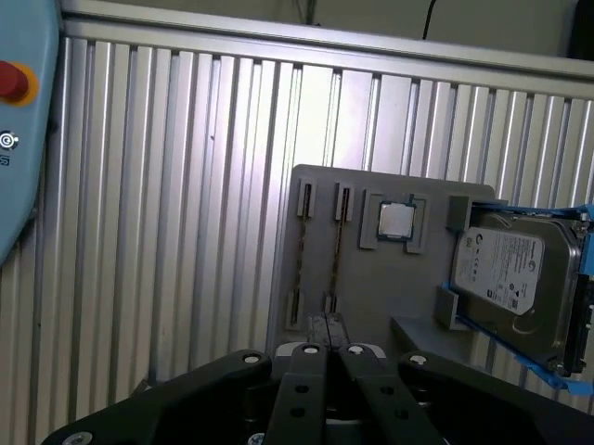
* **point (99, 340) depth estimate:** 373 millimeters
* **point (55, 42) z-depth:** 317 millimeters
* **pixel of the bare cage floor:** not found
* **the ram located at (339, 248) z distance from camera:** 359 millimeters
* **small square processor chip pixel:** (395, 220)
